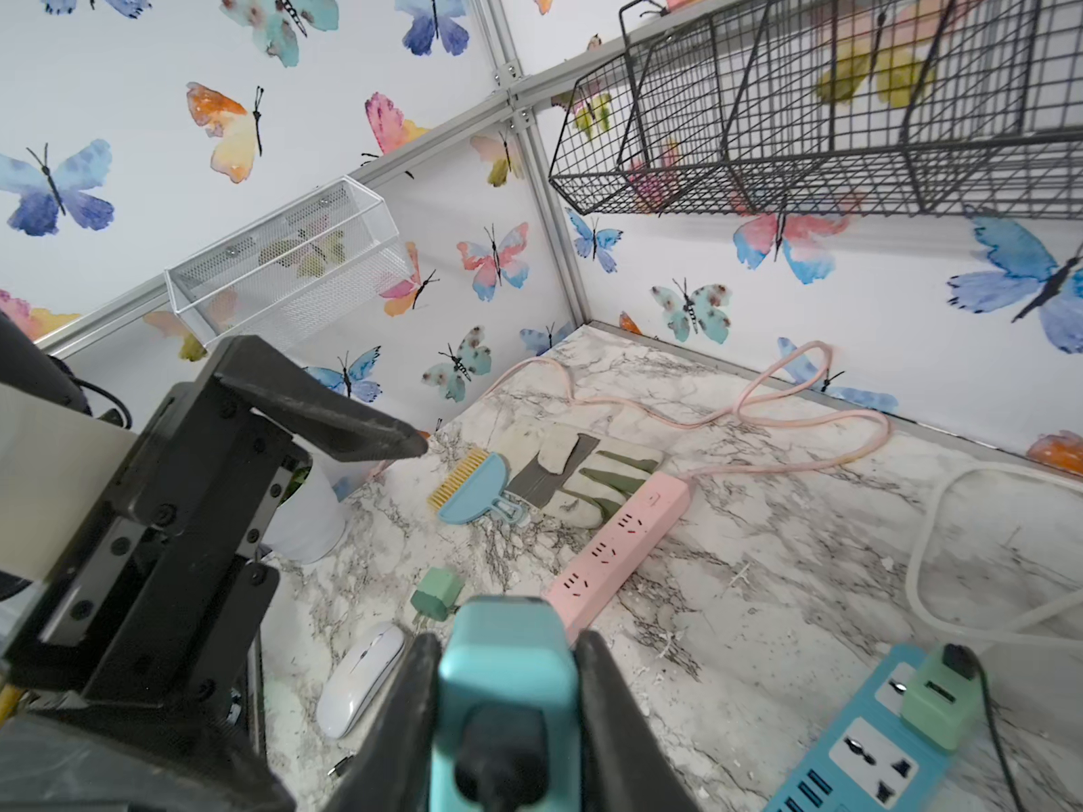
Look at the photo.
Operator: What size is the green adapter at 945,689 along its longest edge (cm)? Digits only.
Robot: 5.6
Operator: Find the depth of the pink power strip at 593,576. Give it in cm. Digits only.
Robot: 44.7
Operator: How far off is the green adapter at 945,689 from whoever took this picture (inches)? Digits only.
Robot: 10.2
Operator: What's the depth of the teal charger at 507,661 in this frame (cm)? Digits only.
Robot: 7.9
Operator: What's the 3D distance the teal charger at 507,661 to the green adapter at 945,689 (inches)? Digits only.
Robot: 13.0
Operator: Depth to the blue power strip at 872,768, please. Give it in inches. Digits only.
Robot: 11.0
